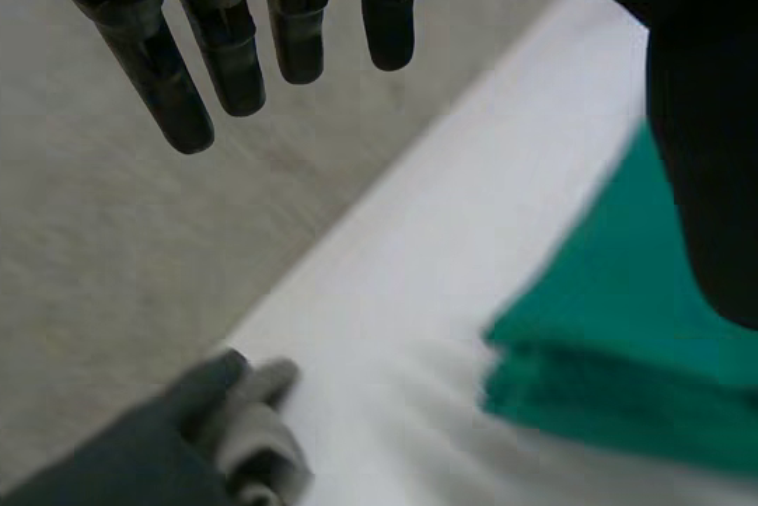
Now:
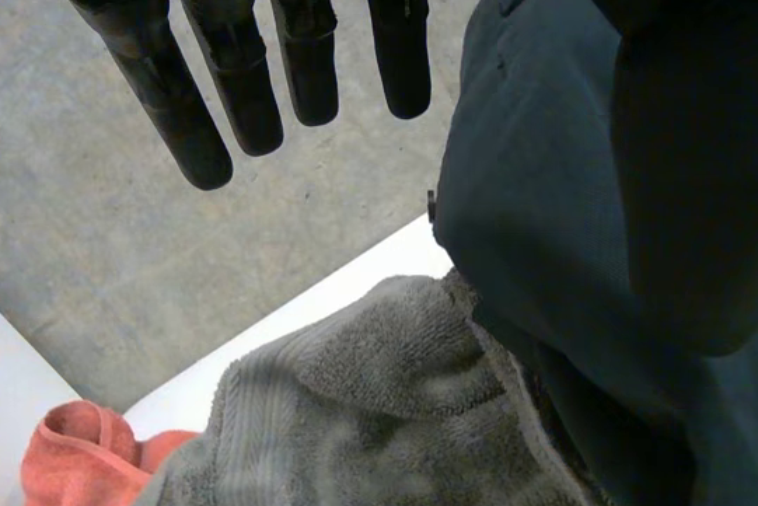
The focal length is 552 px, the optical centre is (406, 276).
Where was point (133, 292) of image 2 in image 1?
out of view
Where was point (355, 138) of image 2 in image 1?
[171, 226]
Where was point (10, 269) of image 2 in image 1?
out of view
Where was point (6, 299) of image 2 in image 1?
out of view
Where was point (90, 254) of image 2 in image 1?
out of view
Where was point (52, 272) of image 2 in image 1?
out of view
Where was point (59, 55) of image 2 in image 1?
out of view
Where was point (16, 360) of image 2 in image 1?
out of view
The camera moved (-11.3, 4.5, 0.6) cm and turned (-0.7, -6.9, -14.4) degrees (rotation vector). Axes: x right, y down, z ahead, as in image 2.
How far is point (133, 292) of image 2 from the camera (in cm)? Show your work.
Same point in image 1: out of view, so can't triangulate
Estimated depth ≈ 64.8 cm
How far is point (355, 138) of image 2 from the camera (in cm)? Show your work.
Same point in image 1: (171, 226)
Lens distortion: small
Without the rotation = (171, 226) rotated by (0.7, 6.9, 14.4) degrees = (265, 175)
Disparity in x = 265 - 355 = -90 px
Pixels from centre = 265 - 406 = -141 px
Depth = (focal length × move right - pixels from centre × move ahead) / disparity = (552 × (-11.3) - (-141) × 0.6) / (-90) = (-6237.6 - (-84.6)) / (-90) = -6153 / (-90) = 68.4 cm
